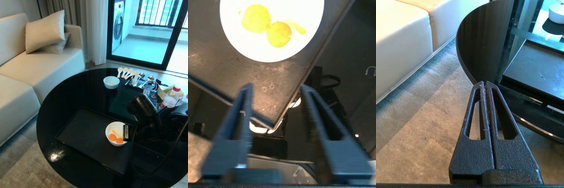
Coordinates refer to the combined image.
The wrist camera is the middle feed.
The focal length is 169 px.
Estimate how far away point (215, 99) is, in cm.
29.2
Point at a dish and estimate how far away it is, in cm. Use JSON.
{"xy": [263, 49], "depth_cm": 22.8}
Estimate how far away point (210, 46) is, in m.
0.264
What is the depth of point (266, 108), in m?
0.264
